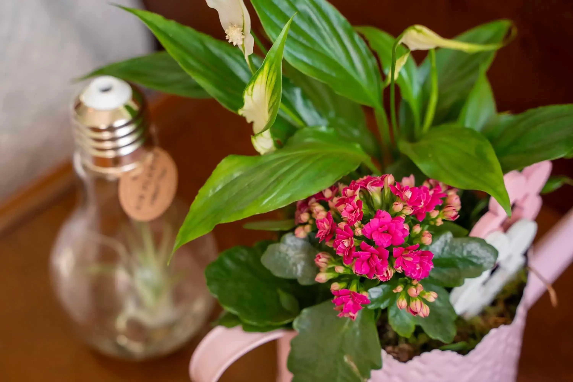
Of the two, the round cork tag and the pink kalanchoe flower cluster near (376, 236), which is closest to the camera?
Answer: the pink kalanchoe flower cluster
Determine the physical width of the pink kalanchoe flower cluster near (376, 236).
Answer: about 6.3 cm
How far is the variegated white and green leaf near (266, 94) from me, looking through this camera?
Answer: about 33.8 cm
